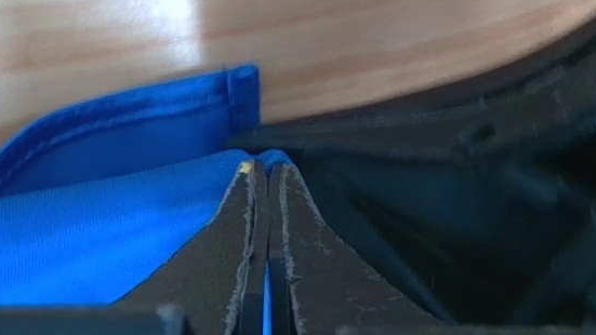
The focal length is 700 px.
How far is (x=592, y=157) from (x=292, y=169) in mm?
56

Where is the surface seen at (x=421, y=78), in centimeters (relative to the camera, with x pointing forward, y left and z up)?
(20.9, -3.6, 2.7)

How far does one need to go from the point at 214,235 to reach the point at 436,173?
0.050 meters

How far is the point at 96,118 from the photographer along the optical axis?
0.562 feet

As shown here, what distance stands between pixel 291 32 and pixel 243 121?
0.027 metres

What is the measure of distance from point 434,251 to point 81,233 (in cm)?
7.7

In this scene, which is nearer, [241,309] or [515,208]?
[241,309]

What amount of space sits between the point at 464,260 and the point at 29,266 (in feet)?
0.305

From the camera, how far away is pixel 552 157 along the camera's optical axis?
0.371 feet

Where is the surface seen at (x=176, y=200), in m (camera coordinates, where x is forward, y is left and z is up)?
(0.163, 0.028, -0.007)

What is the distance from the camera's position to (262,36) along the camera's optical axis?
0.598 feet

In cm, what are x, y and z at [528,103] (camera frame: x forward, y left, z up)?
(12.0, -3.9, 1.1)

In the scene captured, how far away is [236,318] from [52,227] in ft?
0.303

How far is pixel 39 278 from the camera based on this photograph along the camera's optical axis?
0.513 ft

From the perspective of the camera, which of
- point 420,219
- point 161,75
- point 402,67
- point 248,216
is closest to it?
point 248,216

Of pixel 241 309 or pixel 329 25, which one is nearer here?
pixel 241 309

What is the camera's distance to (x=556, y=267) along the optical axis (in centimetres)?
11.9

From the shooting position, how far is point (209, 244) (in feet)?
0.327

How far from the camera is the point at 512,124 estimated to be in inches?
4.65

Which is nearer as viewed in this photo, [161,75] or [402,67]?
[161,75]

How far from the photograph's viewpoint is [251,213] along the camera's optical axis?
4.50 inches

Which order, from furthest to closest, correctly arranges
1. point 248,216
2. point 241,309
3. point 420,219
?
point 420,219 → point 248,216 → point 241,309

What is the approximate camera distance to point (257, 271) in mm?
92
